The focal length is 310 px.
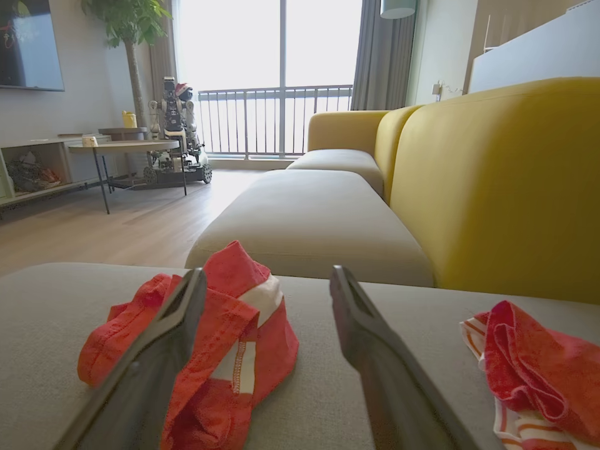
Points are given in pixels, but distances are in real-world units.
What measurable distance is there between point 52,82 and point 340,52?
9.771 feet

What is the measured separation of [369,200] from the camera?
108.3 cm

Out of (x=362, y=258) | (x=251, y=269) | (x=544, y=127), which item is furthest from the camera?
(x=362, y=258)

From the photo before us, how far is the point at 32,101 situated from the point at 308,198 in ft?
8.703

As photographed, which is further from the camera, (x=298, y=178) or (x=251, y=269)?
(x=298, y=178)

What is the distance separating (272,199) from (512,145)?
0.681 metres

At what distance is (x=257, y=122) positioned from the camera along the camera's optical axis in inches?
163.67

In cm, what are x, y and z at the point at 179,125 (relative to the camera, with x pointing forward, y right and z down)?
(291.6, -115.4, -95.9)

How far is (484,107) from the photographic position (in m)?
0.663

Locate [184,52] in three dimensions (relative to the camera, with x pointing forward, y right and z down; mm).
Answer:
(3946, -1479, -2219)

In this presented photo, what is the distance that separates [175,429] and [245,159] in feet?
13.721

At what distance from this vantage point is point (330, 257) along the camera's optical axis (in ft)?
2.254

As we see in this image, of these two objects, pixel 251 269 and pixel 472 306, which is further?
pixel 472 306

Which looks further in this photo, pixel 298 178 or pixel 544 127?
pixel 298 178

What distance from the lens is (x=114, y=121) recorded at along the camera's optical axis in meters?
3.167

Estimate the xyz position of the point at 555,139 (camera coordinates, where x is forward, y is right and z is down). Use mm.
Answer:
(538, 406, -136)

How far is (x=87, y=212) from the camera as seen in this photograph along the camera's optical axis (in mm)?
2131

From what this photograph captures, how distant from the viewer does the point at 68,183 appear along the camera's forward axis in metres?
2.275

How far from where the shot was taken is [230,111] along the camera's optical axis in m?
4.147

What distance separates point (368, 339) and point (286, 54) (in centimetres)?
434.4

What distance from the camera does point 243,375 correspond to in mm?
240

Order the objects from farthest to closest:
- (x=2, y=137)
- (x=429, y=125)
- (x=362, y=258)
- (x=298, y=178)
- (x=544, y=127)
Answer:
(x=2, y=137), (x=298, y=178), (x=429, y=125), (x=362, y=258), (x=544, y=127)

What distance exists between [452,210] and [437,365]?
1.480ft
